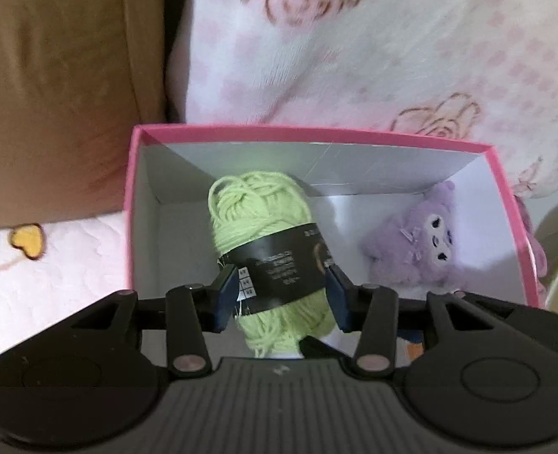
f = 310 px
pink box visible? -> Yep.
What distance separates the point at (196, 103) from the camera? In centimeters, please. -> About 19 centimetres.
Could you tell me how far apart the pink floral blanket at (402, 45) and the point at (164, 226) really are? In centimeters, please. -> About 22 centimetres.
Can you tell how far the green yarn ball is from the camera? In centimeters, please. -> About 19 centimetres.
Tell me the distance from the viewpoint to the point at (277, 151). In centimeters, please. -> About 19 centimetres.
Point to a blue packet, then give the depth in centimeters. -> There isn't a blue packet in this view.
